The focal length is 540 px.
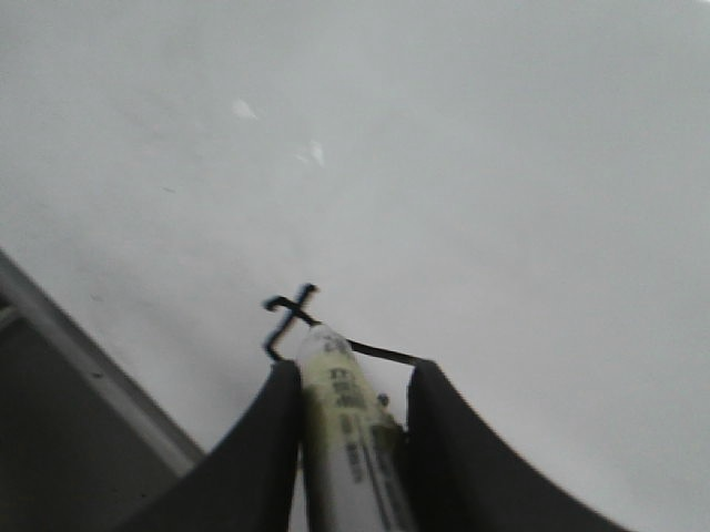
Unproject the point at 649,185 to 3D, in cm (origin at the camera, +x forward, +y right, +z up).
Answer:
(18.3, 9.7, 2.3)

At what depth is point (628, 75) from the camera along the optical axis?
7.28 inches

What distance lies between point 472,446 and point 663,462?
0.142 meters

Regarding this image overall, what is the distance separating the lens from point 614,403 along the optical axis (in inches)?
7.40

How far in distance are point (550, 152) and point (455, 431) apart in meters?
0.138

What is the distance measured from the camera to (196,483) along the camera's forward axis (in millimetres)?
69

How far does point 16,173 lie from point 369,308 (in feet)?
0.736

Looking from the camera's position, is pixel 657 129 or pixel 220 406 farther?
pixel 220 406

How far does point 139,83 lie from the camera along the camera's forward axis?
266 millimetres

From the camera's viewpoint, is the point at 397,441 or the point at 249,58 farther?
the point at 249,58

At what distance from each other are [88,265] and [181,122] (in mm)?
94

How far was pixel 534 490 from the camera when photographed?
6.8 cm

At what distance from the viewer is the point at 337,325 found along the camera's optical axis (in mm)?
228

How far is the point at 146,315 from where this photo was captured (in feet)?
0.887

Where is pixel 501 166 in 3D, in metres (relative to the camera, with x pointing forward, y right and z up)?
(0.199, 0.052, 0.032)

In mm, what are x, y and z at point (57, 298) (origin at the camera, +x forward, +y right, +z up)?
(297, -164, -24)

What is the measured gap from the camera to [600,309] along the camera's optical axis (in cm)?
18.8

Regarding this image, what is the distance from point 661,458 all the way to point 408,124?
0.147 meters

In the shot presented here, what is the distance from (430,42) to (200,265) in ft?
0.464

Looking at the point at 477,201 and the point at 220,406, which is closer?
the point at 477,201

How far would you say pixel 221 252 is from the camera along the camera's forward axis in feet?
0.820

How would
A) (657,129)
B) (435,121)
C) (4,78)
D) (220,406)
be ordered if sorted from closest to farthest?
(657,129) < (435,121) < (220,406) < (4,78)

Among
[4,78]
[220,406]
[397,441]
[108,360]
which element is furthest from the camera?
[4,78]
